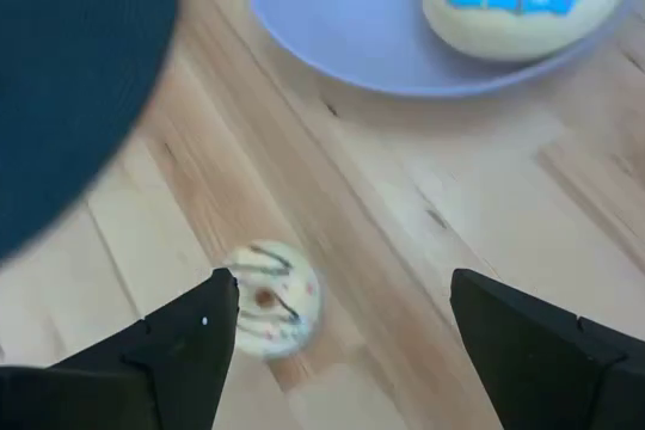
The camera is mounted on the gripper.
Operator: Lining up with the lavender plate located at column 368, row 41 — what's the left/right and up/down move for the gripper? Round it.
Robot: To aim the arm at the lavender plate, jog it 2 cm to the right and 7 cm up.
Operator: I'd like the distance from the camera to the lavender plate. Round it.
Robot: In camera coordinates, the lavender plate has a depth of 20 cm.
